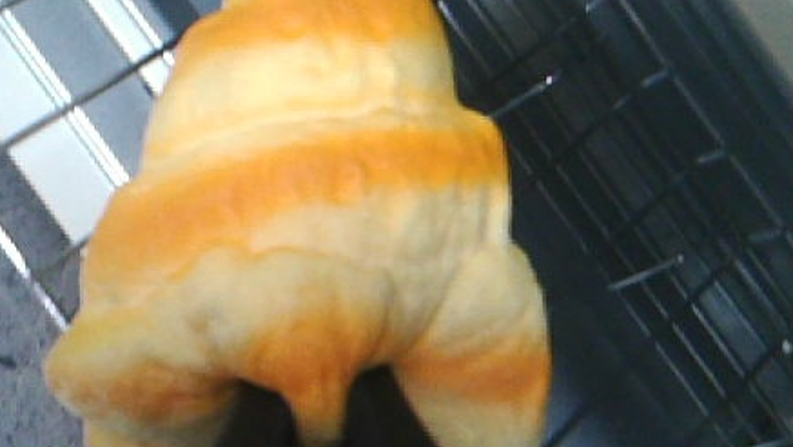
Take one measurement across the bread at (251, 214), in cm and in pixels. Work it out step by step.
Real span ≈ 5.6 cm
Edge pixels: (101, 223), (508, 199)
Span in pixels = sqrt((508 - 101)^2 + (223 - 199)^2) = 408 px
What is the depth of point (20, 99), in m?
0.209
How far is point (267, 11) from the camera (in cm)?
12.2
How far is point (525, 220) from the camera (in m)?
0.261
